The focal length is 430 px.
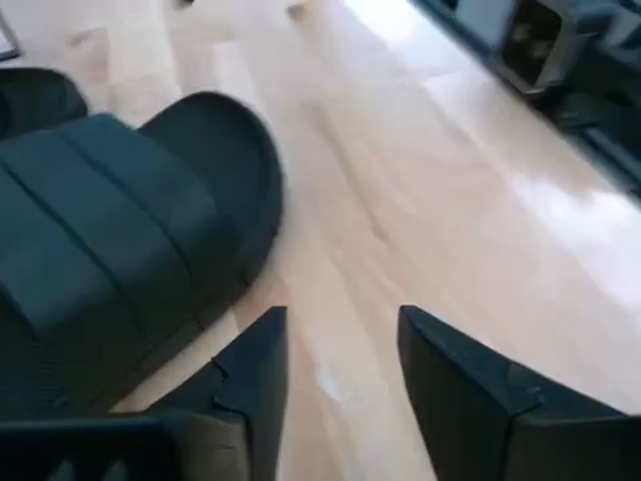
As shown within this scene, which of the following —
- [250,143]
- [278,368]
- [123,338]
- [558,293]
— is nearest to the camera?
[278,368]

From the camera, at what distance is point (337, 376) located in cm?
15.5

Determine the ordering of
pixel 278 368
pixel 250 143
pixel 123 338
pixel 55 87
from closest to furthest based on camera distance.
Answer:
pixel 278 368 → pixel 123 338 → pixel 250 143 → pixel 55 87

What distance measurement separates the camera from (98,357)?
0.458ft

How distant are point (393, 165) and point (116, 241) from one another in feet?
0.449

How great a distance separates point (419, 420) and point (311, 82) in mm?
231

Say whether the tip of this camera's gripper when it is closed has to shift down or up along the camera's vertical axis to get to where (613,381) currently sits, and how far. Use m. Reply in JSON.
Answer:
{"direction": "down", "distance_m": 0.028}

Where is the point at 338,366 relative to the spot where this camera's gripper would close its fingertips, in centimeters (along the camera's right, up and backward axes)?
(0.1, -2.6, -4.7)

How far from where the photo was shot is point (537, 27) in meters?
0.223

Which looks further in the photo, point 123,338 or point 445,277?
point 445,277

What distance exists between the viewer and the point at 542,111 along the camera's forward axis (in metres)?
0.238

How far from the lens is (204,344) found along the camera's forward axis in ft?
0.542

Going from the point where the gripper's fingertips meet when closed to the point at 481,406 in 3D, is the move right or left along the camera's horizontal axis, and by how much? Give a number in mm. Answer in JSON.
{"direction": "right", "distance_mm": 19}

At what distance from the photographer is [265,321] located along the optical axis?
93 millimetres

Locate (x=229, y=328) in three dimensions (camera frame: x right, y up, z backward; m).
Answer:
(-0.036, -0.034, -0.169)

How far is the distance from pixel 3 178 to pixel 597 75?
0.864ft

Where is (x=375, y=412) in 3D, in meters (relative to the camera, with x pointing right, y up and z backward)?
(0.019, -0.058, -0.146)

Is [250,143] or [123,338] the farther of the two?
[250,143]

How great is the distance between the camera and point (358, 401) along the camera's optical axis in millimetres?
149

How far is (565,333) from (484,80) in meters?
0.164

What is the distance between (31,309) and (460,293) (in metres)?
0.150

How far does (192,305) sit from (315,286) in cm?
5.0

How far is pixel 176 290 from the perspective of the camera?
15.4 centimetres

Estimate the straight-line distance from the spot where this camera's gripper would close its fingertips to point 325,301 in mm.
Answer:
65

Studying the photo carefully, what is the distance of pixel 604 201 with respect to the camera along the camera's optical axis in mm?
199

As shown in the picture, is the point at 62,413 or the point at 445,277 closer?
the point at 62,413

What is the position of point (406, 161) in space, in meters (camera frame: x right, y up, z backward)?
(0.044, 0.041, -0.223)
